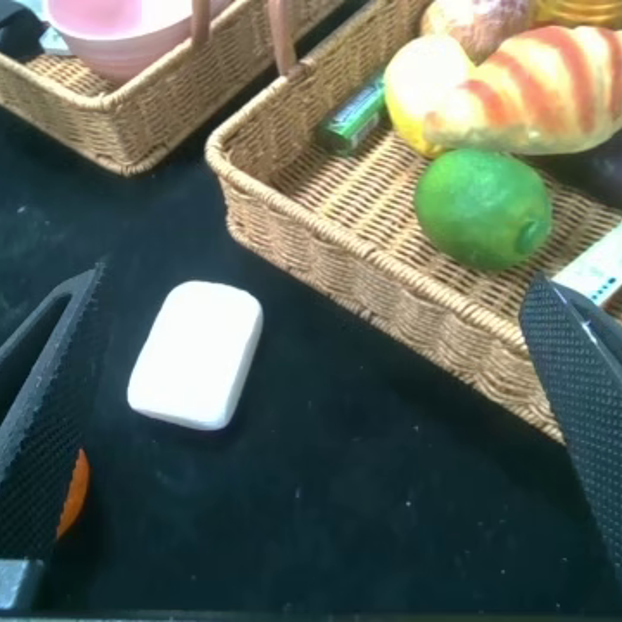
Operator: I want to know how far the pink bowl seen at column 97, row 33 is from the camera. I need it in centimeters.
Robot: 45.5 cm from the camera.
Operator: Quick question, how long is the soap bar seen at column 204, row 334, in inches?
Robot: Maybe 3.4 in.
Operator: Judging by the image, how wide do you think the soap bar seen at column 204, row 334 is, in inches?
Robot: About 2.4 in across.
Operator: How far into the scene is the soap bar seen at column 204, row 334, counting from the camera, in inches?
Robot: The camera is 12.8 in from the soap bar seen at column 204, row 334.
